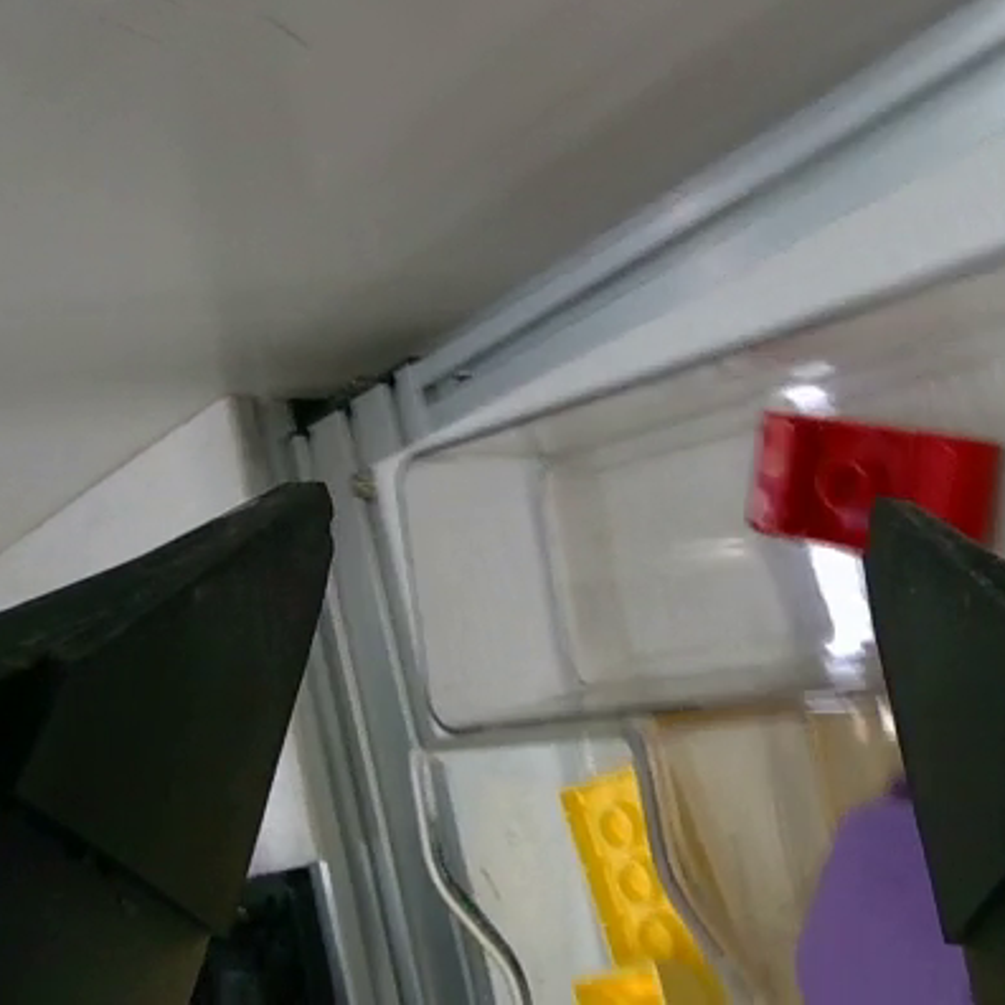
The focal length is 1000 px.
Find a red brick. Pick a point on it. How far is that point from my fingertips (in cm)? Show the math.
Where the fingertips would meet: pixel (591, 516), depth ~ 14.9 cm
Red brick: pixel (874, 478), depth ~ 24.0 cm
Forward = object depth - fingertip depth = 24.0 - 14.9 = 9.1 cm
Right of the fingertips ~ 6.4 cm
Down from the fingertips ~ 0.1 cm
Straight-line distance = sqrt(forward**2 + right**2 + down**2) = sqrt(9.1**2 + 6.4**2 + 0.1**2) = 11.1 cm
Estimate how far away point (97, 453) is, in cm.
45.1
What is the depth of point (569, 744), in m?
0.32
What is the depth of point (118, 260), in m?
0.30
